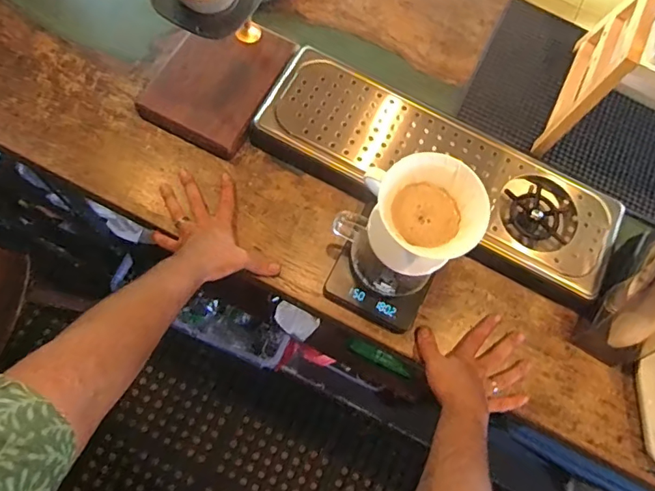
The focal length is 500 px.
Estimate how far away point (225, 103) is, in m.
0.726
